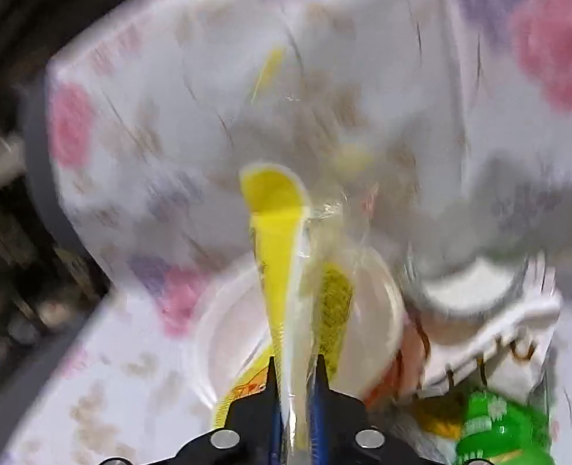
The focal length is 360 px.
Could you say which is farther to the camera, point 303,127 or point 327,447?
point 303,127

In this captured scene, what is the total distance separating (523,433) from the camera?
0.447 feet

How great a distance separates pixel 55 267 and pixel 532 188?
5.341ft

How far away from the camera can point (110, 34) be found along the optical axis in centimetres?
30.5

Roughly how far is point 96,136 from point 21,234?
1.17 metres

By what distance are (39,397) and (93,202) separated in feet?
0.85

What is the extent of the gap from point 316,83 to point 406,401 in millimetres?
217

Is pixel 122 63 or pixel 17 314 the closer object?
pixel 122 63

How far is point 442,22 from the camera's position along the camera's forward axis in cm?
19.7

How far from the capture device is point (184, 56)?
10.45 inches

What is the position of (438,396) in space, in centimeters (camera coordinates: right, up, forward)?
(9.6, -10.0, 19.3)

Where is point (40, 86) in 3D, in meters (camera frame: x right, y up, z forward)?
(-0.331, 0.211, 0.378)

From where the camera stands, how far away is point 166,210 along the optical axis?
13.05 inches

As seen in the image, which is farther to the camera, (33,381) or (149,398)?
(33,381)

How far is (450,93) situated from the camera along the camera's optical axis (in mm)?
212

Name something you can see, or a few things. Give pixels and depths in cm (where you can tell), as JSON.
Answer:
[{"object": "green bottle", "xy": [506, 436], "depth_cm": 13.9}, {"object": "yellow wrapper", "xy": [276, 255]}]

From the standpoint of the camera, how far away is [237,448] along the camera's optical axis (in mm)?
69

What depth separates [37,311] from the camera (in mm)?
1226
